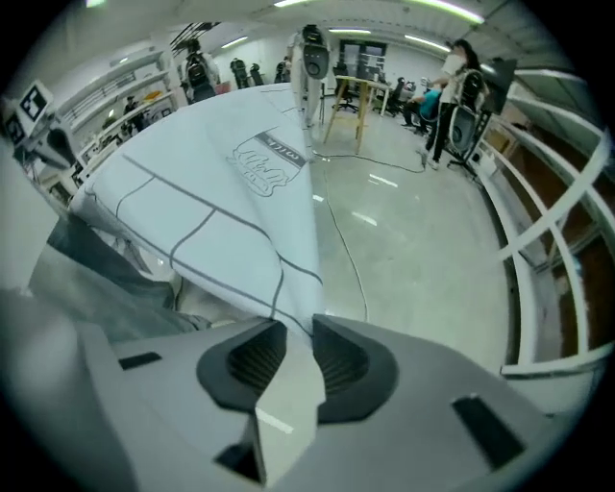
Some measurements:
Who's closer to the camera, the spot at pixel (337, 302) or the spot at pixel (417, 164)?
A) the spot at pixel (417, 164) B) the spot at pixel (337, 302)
B
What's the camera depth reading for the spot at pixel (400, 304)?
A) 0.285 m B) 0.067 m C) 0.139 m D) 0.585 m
D
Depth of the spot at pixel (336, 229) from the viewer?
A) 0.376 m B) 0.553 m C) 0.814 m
C
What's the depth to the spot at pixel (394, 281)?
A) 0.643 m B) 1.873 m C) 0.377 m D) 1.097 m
A
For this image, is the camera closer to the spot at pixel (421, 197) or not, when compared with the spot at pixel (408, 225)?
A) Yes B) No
B
